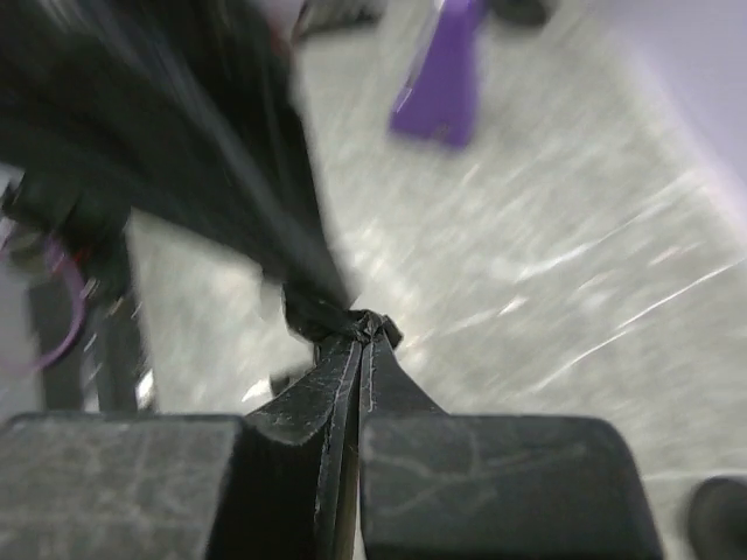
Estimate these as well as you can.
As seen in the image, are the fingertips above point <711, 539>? Yes.
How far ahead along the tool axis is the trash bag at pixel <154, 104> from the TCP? 8 mm.
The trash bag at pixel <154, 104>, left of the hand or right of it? Left.
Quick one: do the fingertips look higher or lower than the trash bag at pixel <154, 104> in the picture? Lower.
